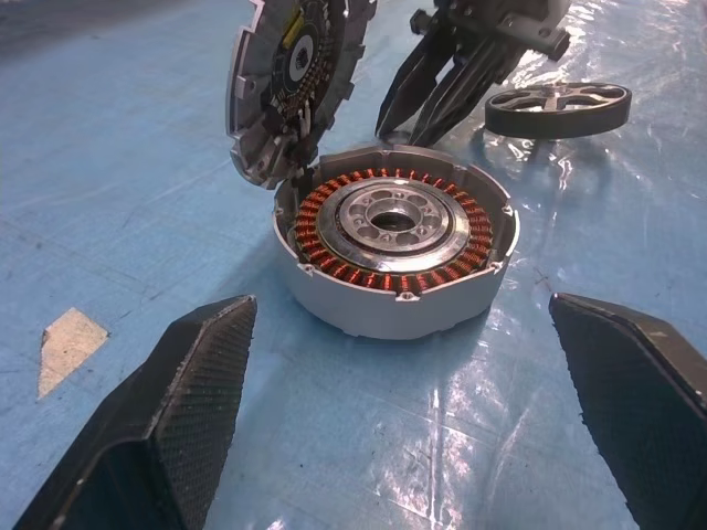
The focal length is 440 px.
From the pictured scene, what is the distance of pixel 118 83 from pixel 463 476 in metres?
0.353

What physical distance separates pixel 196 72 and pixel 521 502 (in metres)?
0.360

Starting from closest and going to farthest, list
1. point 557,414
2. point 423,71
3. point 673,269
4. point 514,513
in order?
point 514,513 < point 557,414 < point 673,269 < point 423,71

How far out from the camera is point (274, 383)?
149mm

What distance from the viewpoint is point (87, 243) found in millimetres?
195

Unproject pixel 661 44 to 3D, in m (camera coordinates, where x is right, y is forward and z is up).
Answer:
(0.306, 0.431, 0.223)

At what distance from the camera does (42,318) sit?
164 mm

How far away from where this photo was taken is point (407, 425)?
0.457 ft

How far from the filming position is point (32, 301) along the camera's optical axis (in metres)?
0.170

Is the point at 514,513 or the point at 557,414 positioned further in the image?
the point at 557,414

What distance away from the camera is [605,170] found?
0.257 m

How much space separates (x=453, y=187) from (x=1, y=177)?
0.778 feet

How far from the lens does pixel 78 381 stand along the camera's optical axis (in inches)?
5.75

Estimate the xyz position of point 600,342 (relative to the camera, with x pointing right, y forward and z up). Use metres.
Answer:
(0.047, 0.083, -0.015)

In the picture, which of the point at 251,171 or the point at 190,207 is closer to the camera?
the point at 251,171

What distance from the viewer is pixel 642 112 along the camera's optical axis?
1.036 ft

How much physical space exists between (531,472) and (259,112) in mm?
140

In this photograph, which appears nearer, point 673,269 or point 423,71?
point 673,269

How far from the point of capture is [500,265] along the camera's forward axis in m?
0.149

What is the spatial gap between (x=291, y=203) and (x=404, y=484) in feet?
0.370

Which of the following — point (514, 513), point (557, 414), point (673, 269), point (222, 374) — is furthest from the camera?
point (673, 269)

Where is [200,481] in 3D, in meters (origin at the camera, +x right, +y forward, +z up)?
(-0.026, 0.073, -0.036)

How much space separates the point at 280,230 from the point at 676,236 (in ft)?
0.634
